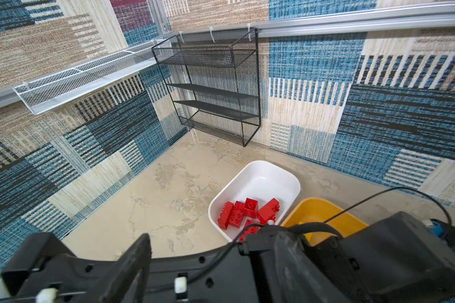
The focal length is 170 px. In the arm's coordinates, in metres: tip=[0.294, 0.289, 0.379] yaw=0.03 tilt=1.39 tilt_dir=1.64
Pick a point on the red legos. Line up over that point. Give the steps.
Red legos: pixel (246, 211)
Spot straight below the gripper: (226, 287)
Gap right in the picture ≈ 0.037 m
Gap up in the picture ≈ 0.225 m
Picture right, in the arm's axes = (cos(yaw), sin(yaw)) = (cos(0.03), sin(0.03)) = (1.000, 0.030)
Picture up, in the arm's axes = (-sin(yaw), cos(yaw)) = (-0.030, 1.000)
Move = gap right × picture right + gap up × picture up = 0.037 × (1.000, 0.030) + 0.225 × (-0.030, 1.000) = (0.030, 0.226) m
New position = tip + move = (0.294, 0.289) + (0.030, 0.226) = (0.324, 0.515) m
Length of the move = √(0.030² + 0.226²) = 0.228 m
Lined up to begin with (within 0.02 m)? 0.228 ≥ 0.02, so no
